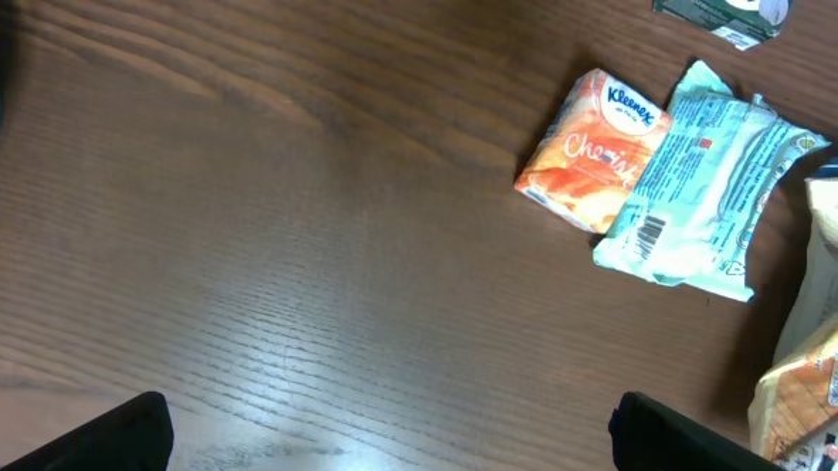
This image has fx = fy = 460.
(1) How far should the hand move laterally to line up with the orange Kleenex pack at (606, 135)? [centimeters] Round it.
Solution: Right 12 cm.
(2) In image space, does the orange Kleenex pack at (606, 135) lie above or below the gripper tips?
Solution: Above.
